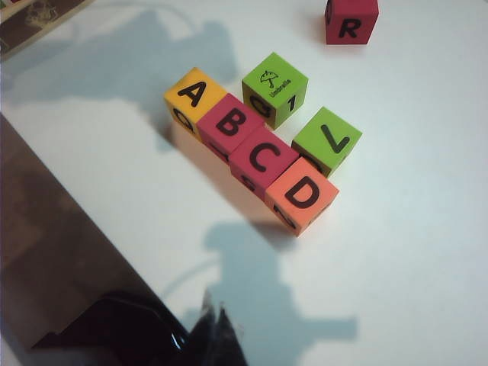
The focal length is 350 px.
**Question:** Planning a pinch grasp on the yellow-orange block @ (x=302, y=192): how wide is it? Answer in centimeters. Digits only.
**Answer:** 6.0

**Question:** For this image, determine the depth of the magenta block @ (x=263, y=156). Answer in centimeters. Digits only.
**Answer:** 34.2

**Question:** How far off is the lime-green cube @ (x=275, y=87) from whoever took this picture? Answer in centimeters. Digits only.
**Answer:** 36.8

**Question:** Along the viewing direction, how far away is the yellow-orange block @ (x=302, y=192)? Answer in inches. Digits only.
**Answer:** 12.9

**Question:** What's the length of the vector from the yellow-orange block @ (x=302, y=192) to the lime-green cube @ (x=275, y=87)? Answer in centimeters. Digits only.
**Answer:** 11.9

